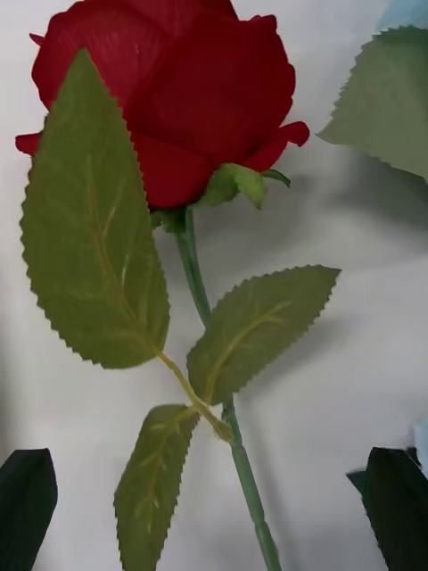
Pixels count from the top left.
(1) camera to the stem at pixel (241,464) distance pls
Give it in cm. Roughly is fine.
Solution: Maybe 14 cm.
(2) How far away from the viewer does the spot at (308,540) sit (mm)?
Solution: Depth: 145 mm.
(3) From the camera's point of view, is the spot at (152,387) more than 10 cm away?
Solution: yep
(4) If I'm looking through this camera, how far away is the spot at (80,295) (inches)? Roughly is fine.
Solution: Roughly 3 in from the viewpoint.
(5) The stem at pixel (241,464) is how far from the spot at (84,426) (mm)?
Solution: Straight line: 72 mm.
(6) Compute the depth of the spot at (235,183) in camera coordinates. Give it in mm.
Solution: That's 106 mm.
